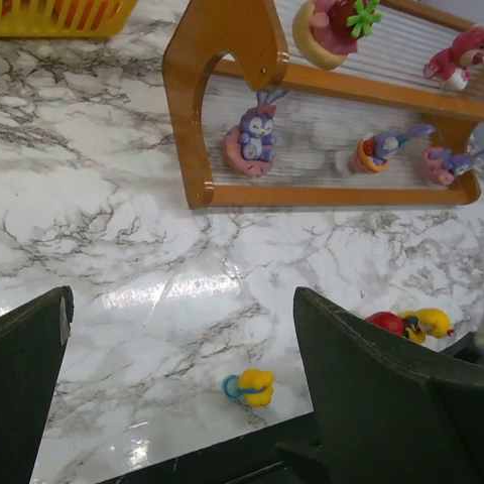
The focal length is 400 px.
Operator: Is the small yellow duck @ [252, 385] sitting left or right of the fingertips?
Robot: right
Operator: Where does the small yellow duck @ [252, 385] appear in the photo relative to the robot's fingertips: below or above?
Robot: below
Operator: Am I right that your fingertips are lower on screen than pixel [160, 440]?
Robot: no
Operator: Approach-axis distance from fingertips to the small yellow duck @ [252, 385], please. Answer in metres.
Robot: 0.041
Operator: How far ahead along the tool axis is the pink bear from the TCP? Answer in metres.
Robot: 0.297
